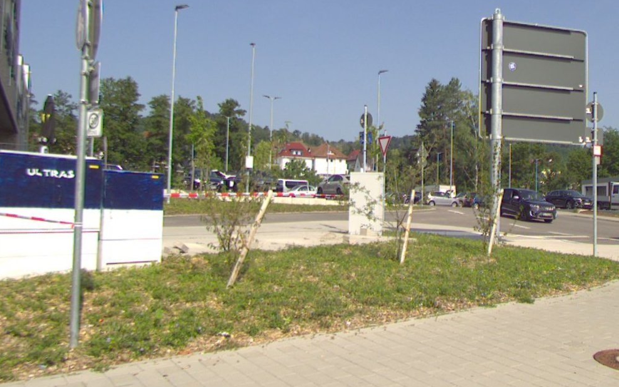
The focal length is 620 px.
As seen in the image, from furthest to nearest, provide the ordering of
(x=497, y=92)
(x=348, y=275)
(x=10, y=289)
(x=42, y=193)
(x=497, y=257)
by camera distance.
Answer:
(x=497, y=92)
(x=497, y=257)
(x=348, y=275)
(x=42, y=193)
(x=10, y=289)

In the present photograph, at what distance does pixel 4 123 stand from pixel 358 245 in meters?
47.6

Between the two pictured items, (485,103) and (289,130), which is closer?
(289,130)

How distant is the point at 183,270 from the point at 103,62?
3.77m

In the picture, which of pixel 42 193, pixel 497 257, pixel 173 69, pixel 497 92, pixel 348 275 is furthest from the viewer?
pixel 173 69

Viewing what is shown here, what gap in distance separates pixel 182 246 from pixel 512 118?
9.30m

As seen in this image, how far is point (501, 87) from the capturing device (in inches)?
579

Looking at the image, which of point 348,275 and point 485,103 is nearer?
point 348,275

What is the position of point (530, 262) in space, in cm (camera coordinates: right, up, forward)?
(354, -106, 960)

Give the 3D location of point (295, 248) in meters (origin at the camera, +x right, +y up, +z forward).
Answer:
(-0.21, -0.88, 10.39)

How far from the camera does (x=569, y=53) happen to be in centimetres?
1535

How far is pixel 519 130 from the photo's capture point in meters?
15.2

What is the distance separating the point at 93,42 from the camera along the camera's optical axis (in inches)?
198

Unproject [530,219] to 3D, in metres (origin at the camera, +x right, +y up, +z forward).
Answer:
(11.65, -1.32, 31.65)

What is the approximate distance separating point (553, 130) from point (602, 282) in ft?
26.2

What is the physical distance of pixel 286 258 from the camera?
29.1 feet

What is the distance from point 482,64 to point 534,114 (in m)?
1.85

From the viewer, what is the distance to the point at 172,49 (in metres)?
26.5

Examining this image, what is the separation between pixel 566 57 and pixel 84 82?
44.6 feet

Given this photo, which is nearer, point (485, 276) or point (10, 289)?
point (10, 289)

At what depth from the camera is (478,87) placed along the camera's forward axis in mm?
15000

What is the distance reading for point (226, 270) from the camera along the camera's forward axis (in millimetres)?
7422

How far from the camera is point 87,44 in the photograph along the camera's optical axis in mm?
5040
